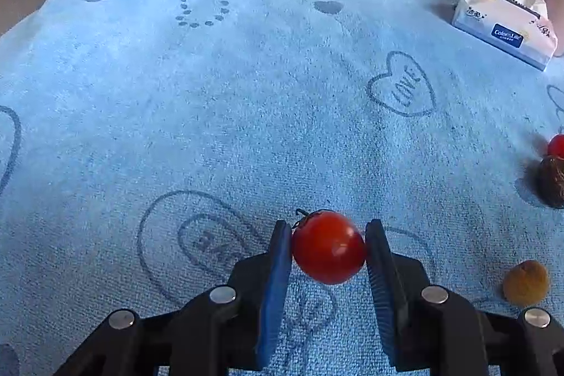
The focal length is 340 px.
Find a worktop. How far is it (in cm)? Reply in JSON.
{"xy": [221, 88], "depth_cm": 21.8}
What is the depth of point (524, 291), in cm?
14.2
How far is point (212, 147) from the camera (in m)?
0.186
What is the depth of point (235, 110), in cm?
20.9
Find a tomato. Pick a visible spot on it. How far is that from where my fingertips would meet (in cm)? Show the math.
Where the fingertips would meet: at (327, 231), depth ≈ 13.1 cm
Tomato: at (329, 247), depth ≈ 11.2 cm
Ahead = object depth - fingertip depth = 11.2 - 13.1 = -1.9 cm
Right of the fingertips ≈ 0.1 cm
Down from the fingertips ≈ 0.1 cm
Straight-line distance = √(ahead² + right² + down²) = √((-1.9)² + 0.1² + 0.1²) = 1.9 cm
